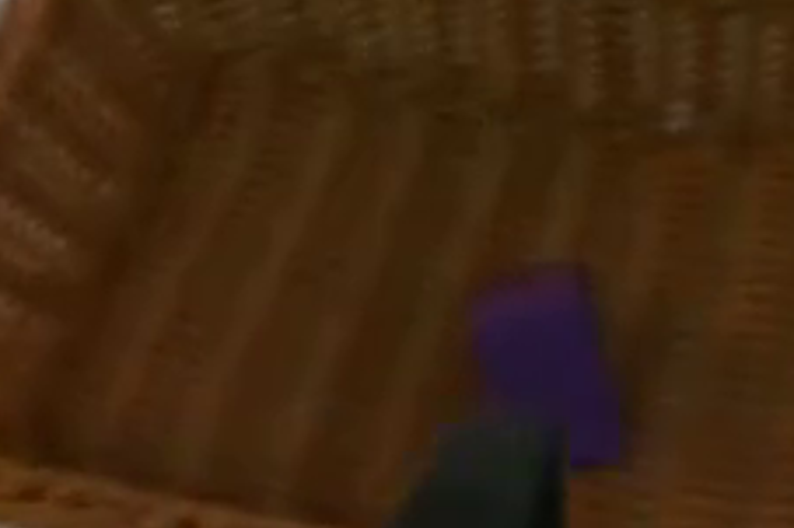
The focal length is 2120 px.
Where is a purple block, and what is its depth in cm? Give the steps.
Position in the image: (547, 354)
Opposite edges: (485, 391), (606, 359)
Size in pixels = sqrt((606 - 485)^2 + (391 - 359)^2) = 125 px
Real size: about 3.1 cm
Depth = focal length * real size / size in pixels = 2120 * 3.1 / 125 = 52.6 cm
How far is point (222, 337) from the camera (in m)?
0.560
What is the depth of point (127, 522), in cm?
47.1
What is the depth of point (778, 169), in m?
0.584
